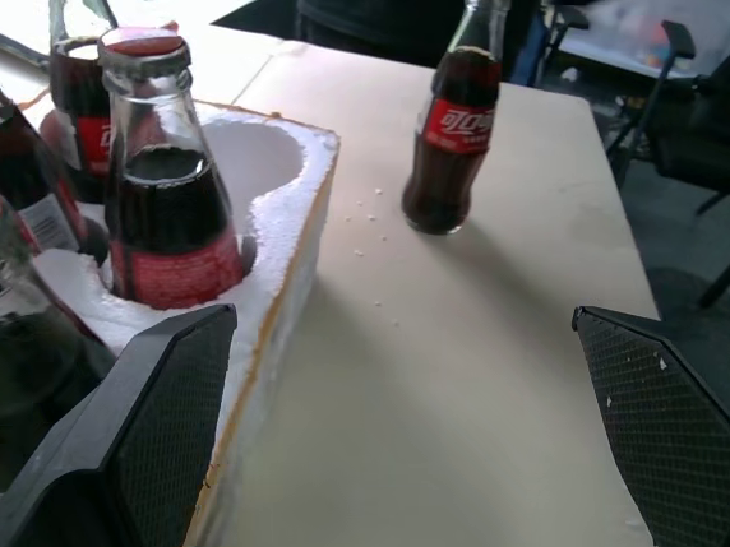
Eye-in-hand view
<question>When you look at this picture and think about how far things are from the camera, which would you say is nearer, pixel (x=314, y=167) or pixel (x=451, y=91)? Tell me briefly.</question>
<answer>Pixel (x=314, y=167) is closer.</answer>
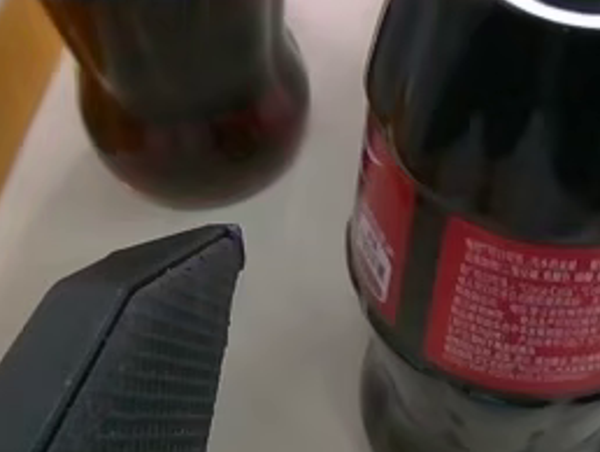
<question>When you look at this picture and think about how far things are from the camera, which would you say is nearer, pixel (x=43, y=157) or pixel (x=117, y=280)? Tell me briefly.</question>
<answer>Pixel (x=117, y=280) is closer.</answer>
